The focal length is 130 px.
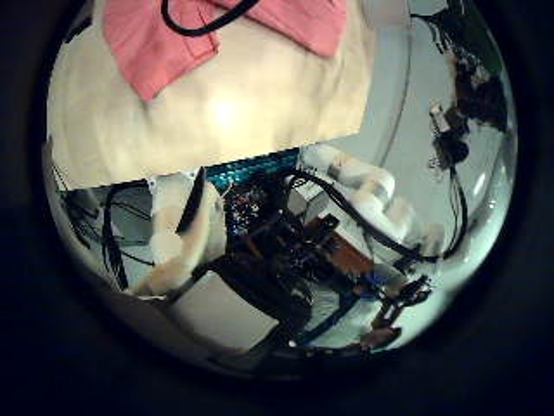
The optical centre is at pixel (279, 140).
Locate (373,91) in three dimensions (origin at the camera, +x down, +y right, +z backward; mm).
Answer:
(-400, 760, -877)

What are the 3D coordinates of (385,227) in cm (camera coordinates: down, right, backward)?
(18.4, 22.3, -18.9)

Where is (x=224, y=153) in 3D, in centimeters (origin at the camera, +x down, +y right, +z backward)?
(2.7, -11.5, -26.1)

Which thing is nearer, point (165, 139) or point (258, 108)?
point (165, 139)

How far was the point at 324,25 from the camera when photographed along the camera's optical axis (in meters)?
0.274

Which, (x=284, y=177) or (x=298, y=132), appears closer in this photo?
(x=298, y=132)

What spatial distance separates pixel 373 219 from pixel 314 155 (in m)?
0.271

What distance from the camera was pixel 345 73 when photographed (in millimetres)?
401

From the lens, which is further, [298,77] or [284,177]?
[284,177]

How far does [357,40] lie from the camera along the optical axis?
379 millimetres

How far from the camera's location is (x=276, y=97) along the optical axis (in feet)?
0.932

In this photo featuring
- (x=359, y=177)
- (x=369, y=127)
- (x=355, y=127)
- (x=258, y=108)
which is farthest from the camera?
(x=369, y=127)

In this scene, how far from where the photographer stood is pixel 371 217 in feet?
0.726

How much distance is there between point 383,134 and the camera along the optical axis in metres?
0.887

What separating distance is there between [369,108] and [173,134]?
1220 millimetres

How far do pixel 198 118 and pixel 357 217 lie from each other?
37.0 cm

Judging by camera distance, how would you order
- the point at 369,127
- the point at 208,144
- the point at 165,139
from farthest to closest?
the point at 369,127
the point at 208,144
the point at 165,139

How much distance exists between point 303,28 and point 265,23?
101 mm

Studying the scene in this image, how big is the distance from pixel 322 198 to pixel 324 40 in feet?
4.328

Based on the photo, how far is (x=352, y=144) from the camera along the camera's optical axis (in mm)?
1122

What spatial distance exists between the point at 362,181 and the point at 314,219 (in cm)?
134.3

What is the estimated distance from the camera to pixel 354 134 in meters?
1.090

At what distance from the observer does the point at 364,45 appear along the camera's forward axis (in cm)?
41.6
